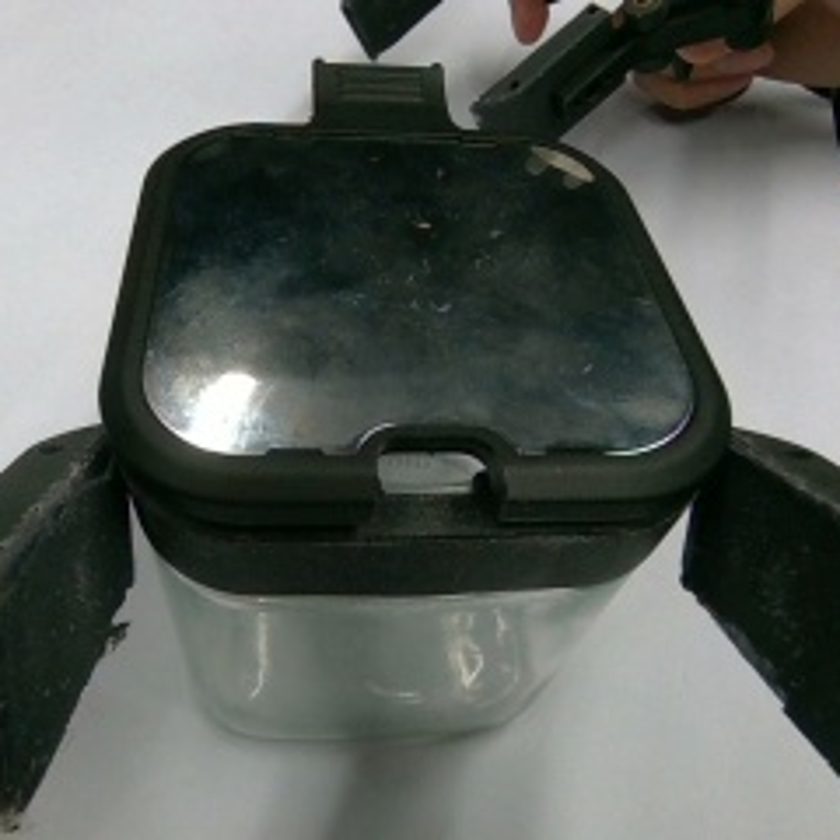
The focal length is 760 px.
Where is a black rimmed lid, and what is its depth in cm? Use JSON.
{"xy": [397, 288], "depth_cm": 8.3}
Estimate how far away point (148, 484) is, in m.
0.071
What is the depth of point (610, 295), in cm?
8.5
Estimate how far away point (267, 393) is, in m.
0.074
